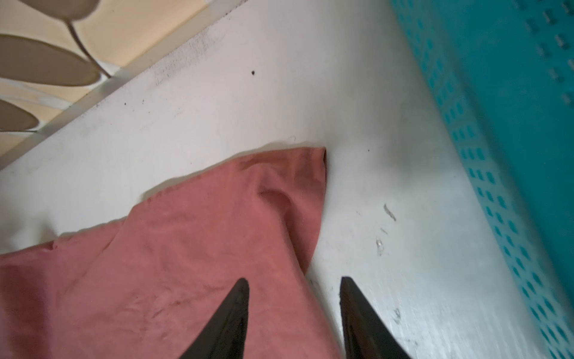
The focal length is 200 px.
Next, the distance between the surface at (304, 343) and the surface at (360, 245). (Unit: cm)

approximately 8.6cm

how far the surface at (352, 298) from the surface at (348, 316)
(Unit: cm)

approximately 0.8cm

what depth is the surface at (179, 34) at
(Unit: cm)

approximately 18.9cm

What distance is the surface at (352, 298) from the camera at in cm?

approximately 7.7cm

Where along the depth axis is the surface at (304, 343), counting from the camera in cm?

approximately 15.6cm

Which one is more distant from the lens: the surface at (348, 316) or the surface at (360, 245)?

the surface at (360, 245)

does the camera sit more than 15cm from the surface at (102, 81)

yes

